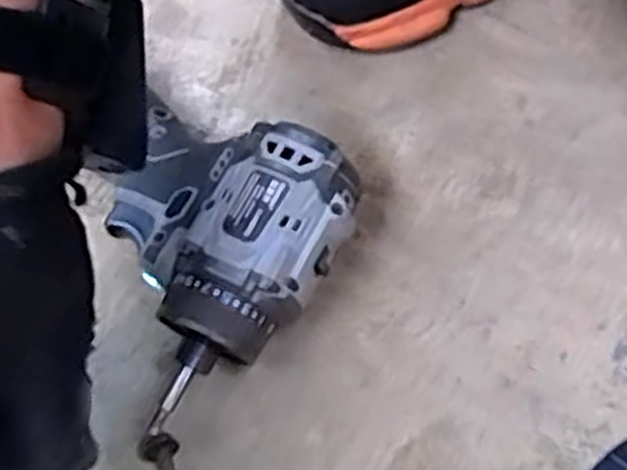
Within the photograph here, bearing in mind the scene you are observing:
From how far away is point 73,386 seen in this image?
324 millimetres

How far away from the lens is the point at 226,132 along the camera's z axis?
1.494 ft

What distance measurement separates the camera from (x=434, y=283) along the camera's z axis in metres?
0.405

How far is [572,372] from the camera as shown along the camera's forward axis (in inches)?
14.86

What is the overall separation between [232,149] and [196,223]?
40 millimetres

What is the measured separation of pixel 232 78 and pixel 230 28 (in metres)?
0.031

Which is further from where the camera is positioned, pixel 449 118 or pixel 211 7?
pixel 211 7

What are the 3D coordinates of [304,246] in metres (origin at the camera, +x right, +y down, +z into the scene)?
(-0.002, 0.005, 0.374)

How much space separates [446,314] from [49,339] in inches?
6.85

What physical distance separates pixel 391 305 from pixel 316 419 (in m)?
0.063

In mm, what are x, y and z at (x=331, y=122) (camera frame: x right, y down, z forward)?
(11, -57, 442)

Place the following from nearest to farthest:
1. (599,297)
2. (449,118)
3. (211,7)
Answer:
(599,297) → (449,118) → (211,7)

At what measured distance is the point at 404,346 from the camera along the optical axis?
0.396 metres

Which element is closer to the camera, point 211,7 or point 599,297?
point 599,297

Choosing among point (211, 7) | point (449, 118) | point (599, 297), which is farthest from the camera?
point (211, 7)

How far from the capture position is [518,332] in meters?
0.389

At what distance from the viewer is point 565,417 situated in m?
0.370

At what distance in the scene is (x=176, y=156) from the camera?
0.404 m

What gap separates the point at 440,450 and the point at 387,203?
0.124m

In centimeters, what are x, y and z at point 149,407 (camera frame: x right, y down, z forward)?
(-7.3, 7.9, 40.7)

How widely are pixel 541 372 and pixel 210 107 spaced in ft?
0.717

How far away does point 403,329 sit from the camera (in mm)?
399
